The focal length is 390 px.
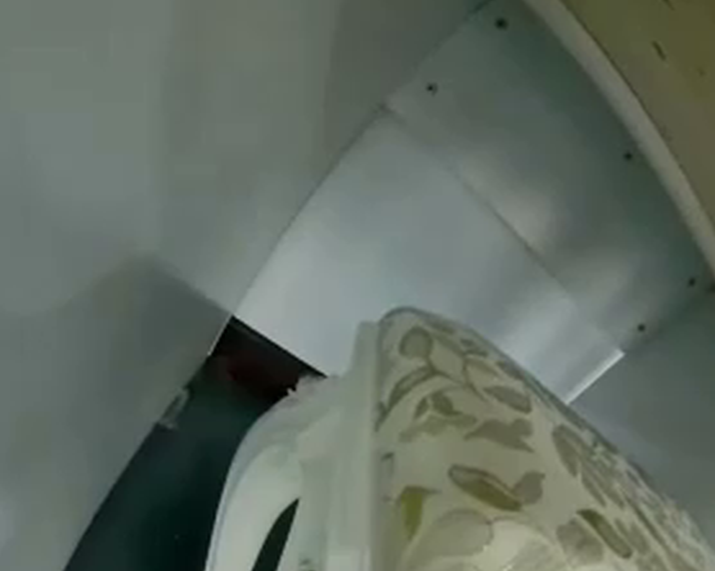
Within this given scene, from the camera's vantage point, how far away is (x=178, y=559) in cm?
37.5

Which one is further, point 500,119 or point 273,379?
point 273,379

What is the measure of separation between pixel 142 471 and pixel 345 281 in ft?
1.283

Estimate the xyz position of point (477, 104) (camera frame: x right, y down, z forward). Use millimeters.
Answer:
(149, -259, 531)

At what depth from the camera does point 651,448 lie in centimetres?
42.9

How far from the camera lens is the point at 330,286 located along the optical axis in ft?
2.150

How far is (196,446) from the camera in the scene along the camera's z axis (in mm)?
521

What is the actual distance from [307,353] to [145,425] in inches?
11.37

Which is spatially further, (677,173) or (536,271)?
(536,271)

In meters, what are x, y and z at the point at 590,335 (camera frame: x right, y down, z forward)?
(0.408, 0.073, 0.605)

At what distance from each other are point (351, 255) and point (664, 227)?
1.679 feet

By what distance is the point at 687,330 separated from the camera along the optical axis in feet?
1.664

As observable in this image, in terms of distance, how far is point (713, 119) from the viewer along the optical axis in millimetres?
181

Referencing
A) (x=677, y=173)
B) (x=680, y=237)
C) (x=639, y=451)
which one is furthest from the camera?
(x=680, y=237)

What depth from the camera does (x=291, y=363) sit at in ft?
2.247

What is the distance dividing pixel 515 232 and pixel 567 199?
0.311 feet

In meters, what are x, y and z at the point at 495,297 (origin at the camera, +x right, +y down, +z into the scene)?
(0.221, 0.013, 0.617)

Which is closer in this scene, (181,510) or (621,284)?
(181,510)

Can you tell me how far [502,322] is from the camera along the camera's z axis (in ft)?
2.065

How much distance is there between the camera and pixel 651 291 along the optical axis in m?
0.554

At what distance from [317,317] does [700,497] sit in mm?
651

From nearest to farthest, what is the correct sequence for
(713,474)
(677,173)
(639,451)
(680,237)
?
(677,173) < (713,474) < (639,451) < (680,237)

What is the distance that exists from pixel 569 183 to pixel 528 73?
6.66 inches
